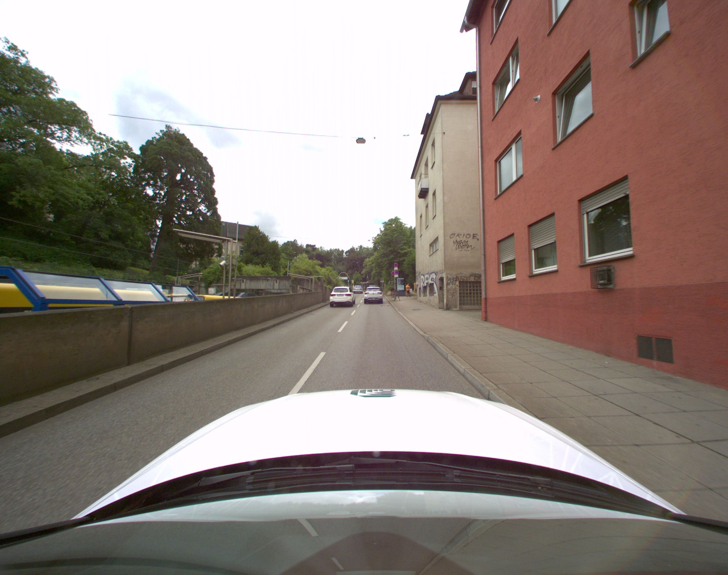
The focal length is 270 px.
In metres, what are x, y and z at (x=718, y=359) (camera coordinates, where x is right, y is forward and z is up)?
(4.38, 3.41, -0.91)

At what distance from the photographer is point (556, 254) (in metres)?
6.40

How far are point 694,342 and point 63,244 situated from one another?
46010 mm

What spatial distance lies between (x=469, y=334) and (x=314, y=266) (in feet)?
68.3

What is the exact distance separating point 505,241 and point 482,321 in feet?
9.87

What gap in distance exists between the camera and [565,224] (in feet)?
20.1

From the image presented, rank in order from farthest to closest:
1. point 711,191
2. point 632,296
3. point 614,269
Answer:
point 614,269 > point 632,296 > point 711,191

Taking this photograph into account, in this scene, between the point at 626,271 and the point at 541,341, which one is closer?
the point at 626,271

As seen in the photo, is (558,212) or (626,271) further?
(558,212)

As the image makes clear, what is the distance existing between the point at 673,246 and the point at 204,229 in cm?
3973

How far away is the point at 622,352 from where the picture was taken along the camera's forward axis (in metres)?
4.72

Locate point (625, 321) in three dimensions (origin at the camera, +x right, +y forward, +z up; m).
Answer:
(4.38, 4.66, -0.61)

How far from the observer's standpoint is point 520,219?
8.00 meters

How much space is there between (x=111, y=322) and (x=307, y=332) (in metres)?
5.58

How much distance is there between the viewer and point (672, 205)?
13.0ft

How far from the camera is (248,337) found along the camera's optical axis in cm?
851

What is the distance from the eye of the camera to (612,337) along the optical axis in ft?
16.1

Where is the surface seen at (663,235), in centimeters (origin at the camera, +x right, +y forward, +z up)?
(440, 408, 75)

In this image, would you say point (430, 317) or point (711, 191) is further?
point (430, 317)

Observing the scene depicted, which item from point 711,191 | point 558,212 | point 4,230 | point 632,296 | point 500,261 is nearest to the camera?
point 711,191

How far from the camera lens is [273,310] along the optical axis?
12207 mm

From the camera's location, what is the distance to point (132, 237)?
1388 inches

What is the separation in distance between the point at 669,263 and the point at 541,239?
3225 mm
